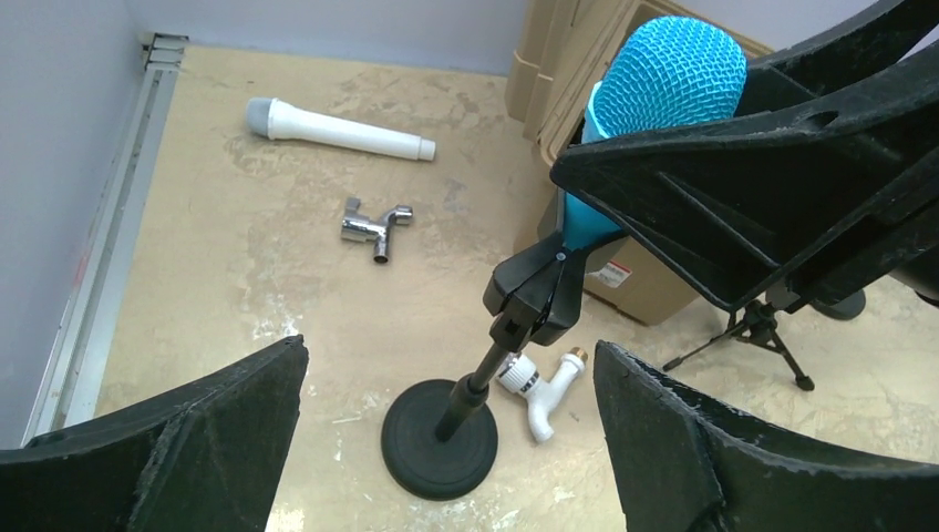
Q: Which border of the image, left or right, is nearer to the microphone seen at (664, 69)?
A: Right
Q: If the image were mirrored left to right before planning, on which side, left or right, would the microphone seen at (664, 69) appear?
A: Left
